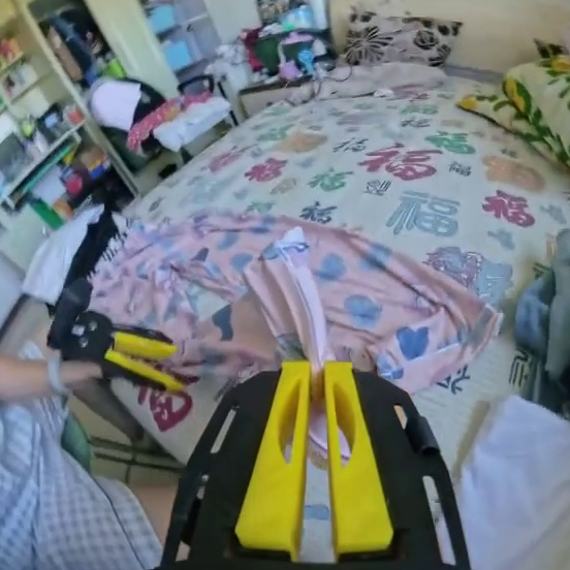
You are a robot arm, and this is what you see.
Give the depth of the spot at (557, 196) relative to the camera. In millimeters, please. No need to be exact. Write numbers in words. four hundred ninety-seven millimetres
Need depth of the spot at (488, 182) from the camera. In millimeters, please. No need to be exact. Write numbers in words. five hundred sixty-four millimetres
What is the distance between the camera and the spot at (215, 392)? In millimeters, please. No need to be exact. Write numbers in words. three hundred ninety-three millimetres
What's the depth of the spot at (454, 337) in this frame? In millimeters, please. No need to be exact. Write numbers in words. three hundred forty-four millimetres
